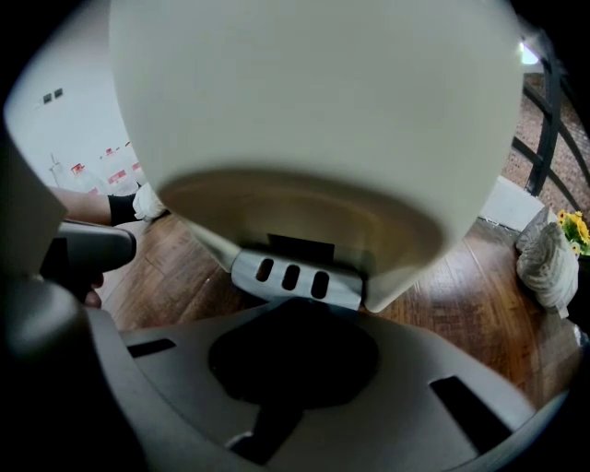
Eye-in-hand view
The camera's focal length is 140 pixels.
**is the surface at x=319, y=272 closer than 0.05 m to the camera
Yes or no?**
No

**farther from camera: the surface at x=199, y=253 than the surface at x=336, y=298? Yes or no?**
Yes

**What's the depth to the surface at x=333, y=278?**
The camera is 0.115 m from the surface at x=333, y=278.

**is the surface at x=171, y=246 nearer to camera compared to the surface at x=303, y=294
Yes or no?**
No

